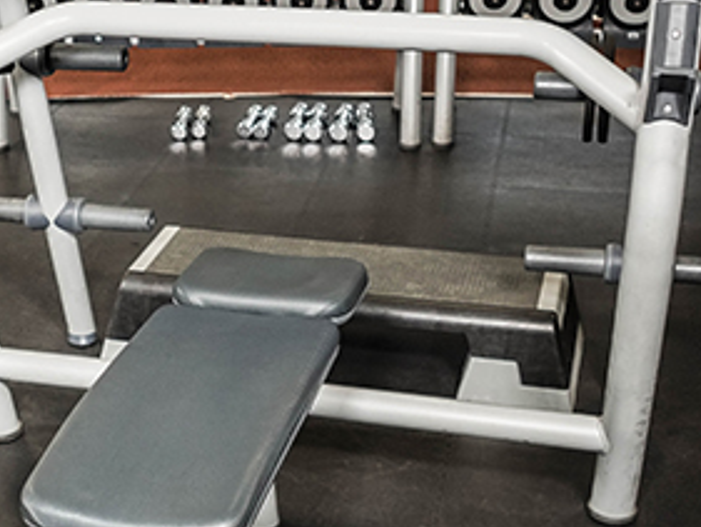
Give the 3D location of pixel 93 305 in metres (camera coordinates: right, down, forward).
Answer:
(-0.59, 0.10, 3.01)

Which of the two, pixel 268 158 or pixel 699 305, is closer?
pixel 699 305

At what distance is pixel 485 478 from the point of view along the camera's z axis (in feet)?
7.78

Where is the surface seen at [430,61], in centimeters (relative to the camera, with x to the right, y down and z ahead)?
(24, -64, 436)

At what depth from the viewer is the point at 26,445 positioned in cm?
240

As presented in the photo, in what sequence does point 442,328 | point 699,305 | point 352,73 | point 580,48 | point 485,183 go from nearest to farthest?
point 580,48 → point 442,328 → point 699,305 → point 485,183 → point 352,73

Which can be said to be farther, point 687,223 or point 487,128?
point 487,128

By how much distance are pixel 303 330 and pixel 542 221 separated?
5.61 ft

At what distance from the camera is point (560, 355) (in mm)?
2422

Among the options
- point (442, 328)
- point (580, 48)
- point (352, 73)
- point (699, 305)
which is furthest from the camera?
point (352, 73)

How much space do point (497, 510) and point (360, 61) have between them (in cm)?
262

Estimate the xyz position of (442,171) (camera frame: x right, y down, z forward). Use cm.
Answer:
(25, -26, 388)

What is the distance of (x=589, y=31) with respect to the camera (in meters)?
4.09

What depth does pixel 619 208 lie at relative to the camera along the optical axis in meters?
3.64

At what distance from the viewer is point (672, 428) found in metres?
2.55

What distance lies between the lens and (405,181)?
3.79m

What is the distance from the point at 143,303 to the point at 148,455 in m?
1.03

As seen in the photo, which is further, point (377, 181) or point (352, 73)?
point (352, 73)

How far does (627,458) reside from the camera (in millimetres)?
2195

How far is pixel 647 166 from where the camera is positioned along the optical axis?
1.96 meters

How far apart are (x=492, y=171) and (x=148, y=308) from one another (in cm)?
156

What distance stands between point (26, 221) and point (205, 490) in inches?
41.1

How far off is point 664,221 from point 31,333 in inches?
56.8
